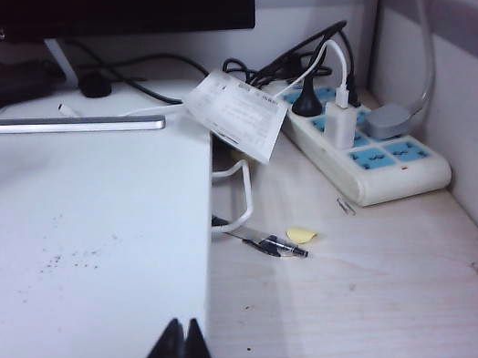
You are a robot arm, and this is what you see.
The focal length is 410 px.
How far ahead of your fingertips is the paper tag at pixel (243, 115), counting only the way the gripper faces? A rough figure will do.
The paper tag at pixel (243, 115): 0.34 m.
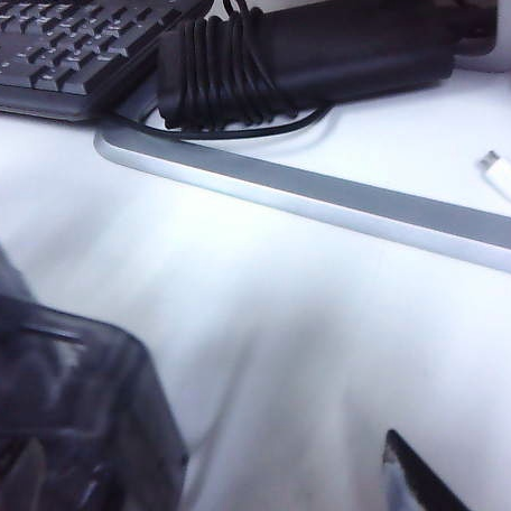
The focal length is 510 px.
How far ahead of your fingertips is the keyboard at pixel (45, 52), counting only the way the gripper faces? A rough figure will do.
The keyboard at pixel (45, 52): 0.25 m.
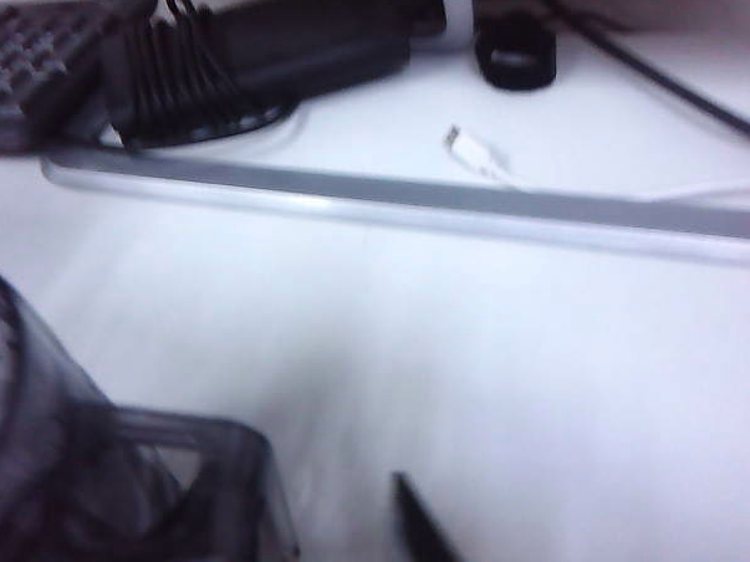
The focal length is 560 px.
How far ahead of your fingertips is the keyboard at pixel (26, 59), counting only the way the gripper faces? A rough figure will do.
The keyboard at pixel (26, 59): 0.24 m.
